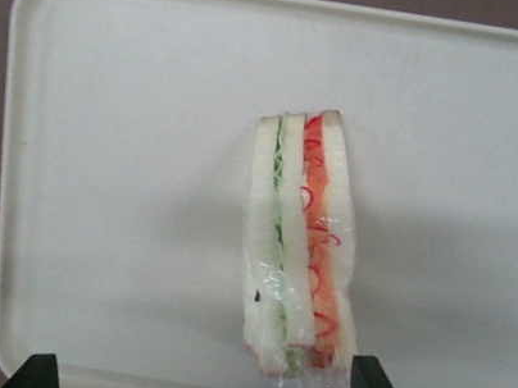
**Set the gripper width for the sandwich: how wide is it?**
roughly 2.1 in

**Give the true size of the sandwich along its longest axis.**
roughly 5.4 in

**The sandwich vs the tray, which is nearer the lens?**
the sandwich

